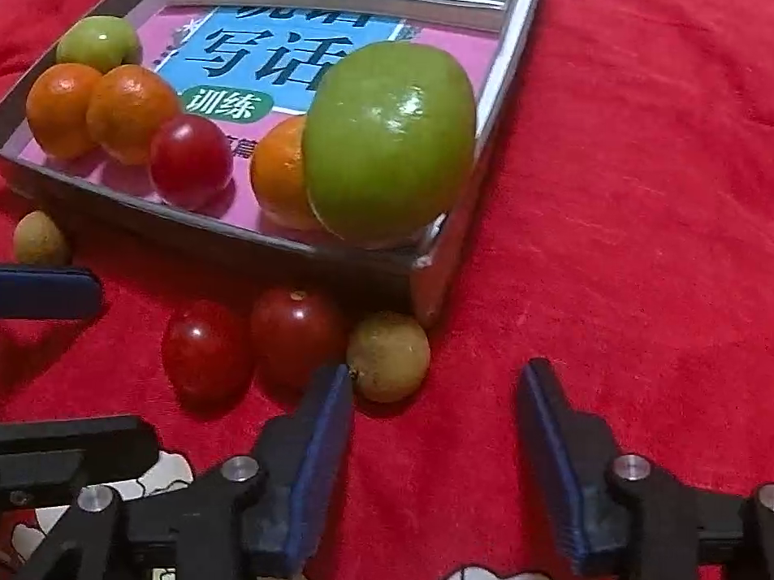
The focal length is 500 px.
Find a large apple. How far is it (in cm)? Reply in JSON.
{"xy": [391, 155], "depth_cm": 10.3}
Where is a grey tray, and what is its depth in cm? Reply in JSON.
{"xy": [183, 222], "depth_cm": 12.6}
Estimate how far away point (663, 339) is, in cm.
13.3
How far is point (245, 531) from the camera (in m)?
0.065
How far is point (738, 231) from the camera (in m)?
0.156
